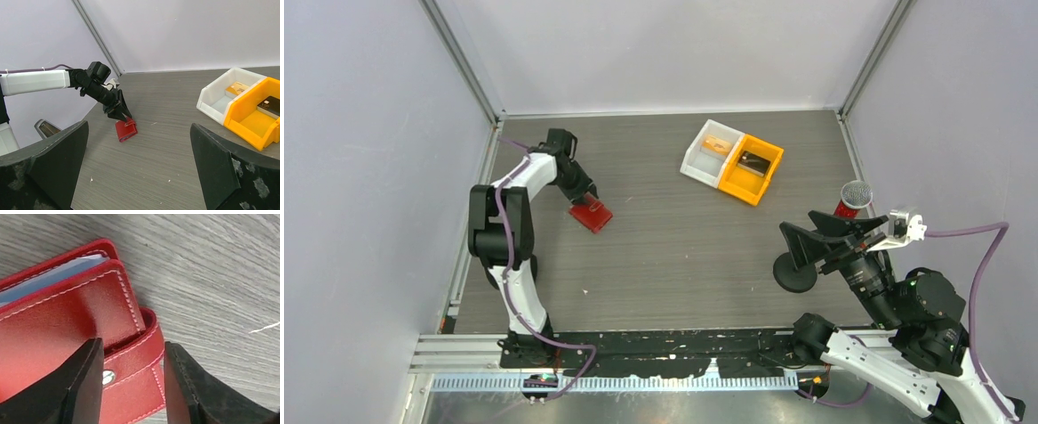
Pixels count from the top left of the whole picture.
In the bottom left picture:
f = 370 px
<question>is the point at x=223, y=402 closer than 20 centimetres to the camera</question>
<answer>yes</answer>
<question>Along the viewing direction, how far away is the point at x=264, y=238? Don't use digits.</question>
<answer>seventeen centimetres</answer>
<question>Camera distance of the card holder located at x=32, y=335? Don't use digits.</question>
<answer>fourteen centimetres</answer>
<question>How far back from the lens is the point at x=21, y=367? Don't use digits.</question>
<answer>fifteen centimetres</answer>
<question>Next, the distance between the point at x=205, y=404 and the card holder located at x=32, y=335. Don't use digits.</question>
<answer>eight centimetres</answer>
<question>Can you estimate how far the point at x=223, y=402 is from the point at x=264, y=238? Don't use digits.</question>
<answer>eleven centimetres</answer>
